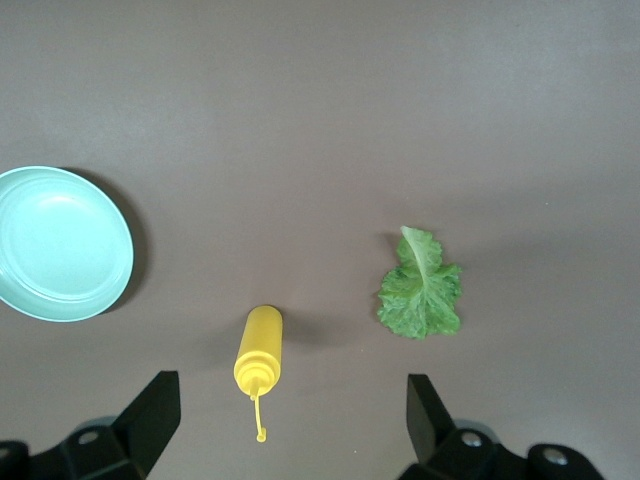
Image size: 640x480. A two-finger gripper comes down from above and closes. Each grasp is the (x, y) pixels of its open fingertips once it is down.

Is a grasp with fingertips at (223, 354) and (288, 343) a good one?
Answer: No

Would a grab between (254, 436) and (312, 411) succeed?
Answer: No

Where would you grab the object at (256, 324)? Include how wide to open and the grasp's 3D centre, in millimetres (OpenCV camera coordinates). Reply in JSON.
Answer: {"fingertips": [[230, 384], [295, 366]], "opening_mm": 73, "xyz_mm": [-63, 140, 406]}

